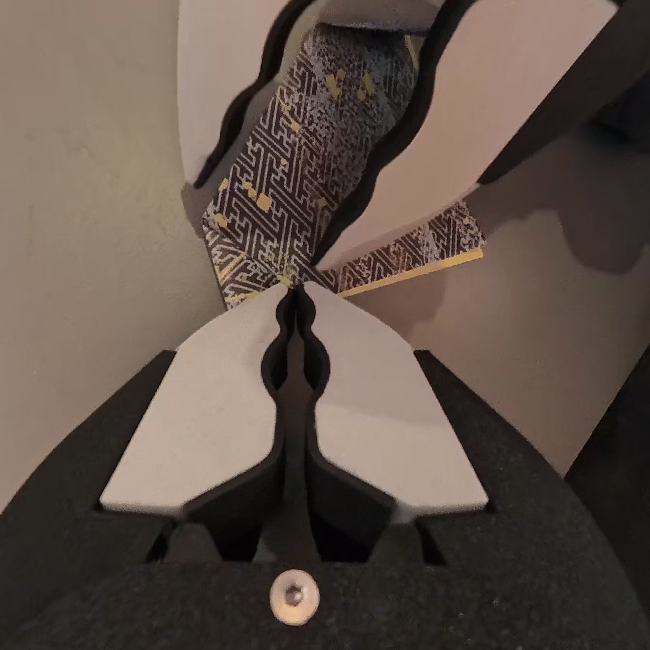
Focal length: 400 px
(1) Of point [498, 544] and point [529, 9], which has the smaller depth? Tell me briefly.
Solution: Between point [498, 544] and point [529, 9], the one that comes first in depth is point [498, 544].
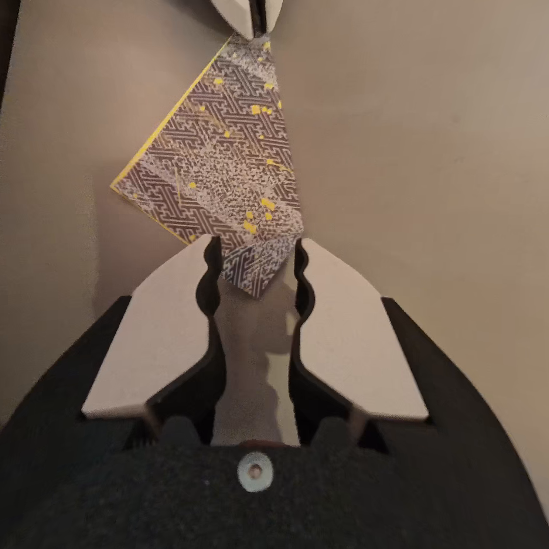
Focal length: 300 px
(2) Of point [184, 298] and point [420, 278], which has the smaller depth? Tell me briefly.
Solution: Between point [184, 298] and point [420, 278], the one that comes first in depth is point [184, 298].
